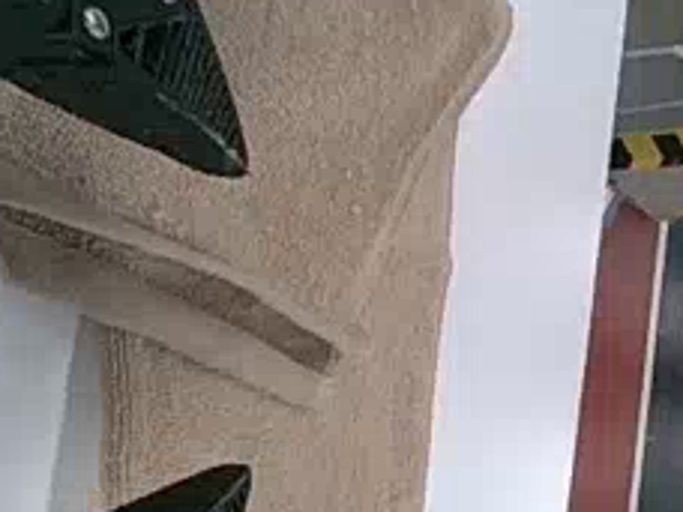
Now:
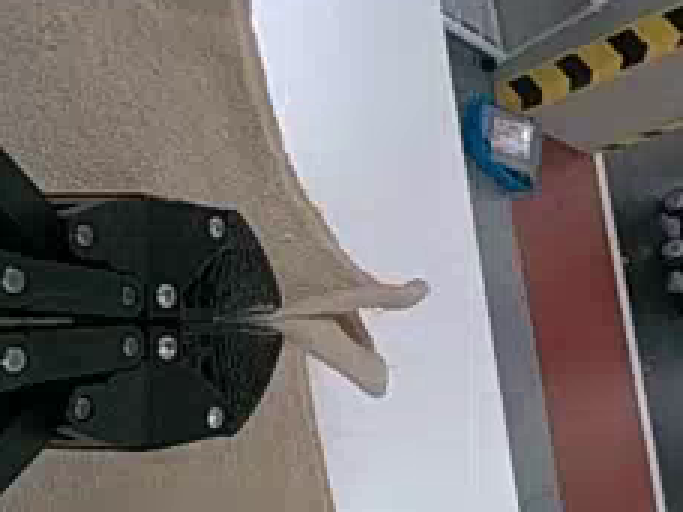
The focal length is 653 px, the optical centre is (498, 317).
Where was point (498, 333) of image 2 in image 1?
hidden
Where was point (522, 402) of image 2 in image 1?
hidden
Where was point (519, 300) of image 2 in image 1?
hidden
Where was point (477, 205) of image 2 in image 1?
hidden
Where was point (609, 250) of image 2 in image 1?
[648, 315]
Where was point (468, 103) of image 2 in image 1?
hidden
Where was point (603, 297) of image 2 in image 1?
[629, 362]
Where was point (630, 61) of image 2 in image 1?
out of view
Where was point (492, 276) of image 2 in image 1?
hidden
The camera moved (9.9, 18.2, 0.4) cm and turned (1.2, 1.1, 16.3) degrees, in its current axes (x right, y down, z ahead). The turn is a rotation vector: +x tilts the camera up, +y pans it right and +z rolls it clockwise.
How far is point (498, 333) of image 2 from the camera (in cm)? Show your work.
Match in image 1: hidden, so can't triangulate
Depth by eye ~ 211.0 cm
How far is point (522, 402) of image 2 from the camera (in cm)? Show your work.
Match in image 1: hidden, so can't triangulate
Depth by eye ~ 215.0 cm
